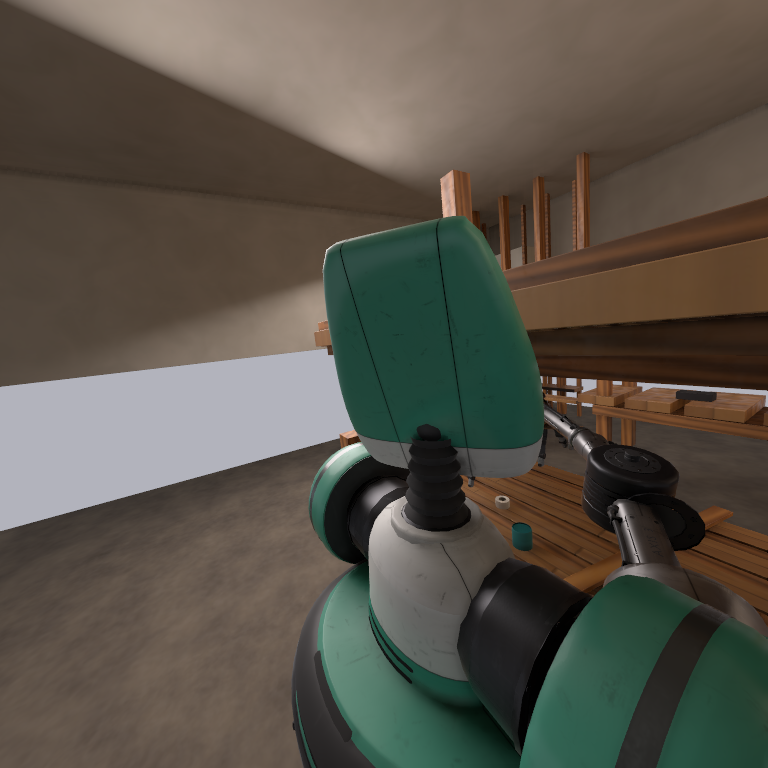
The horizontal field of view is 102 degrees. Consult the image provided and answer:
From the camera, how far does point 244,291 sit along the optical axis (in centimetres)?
290.5

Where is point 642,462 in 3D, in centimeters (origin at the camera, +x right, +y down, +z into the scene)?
(32.8, 10.0, 38.8)

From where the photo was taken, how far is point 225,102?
68.23 inches

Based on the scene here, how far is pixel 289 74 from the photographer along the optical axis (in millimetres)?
1598

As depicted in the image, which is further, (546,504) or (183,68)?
(183,68)

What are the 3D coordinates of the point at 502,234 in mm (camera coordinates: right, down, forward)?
(1342, -1693, 3462)

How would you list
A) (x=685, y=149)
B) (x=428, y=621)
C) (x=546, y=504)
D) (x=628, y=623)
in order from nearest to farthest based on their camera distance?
(x=628, y=623) → (x=428, y=621) → (x=546, y=504) → (x=685, y=149)

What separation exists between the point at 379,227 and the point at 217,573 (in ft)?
11.938

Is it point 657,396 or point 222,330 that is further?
point 222,330

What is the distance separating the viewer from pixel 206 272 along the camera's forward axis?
8.981 ft

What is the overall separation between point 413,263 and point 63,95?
8.456ft

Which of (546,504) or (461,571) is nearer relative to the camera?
(461,571)

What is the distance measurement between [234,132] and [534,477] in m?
2.699

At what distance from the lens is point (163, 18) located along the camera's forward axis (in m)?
1.273

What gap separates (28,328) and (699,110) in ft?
16.943

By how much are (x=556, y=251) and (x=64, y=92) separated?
4303 mm

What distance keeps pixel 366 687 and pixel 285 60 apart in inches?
90.78

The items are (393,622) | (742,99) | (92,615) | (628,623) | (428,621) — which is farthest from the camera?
(742,99)

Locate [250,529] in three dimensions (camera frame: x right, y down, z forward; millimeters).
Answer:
(-1152, 1256, 2639)

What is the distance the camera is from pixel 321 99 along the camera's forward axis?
178.4 cm

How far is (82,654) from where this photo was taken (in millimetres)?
1652

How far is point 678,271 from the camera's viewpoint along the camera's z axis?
34.4 cm

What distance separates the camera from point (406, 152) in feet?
7.858
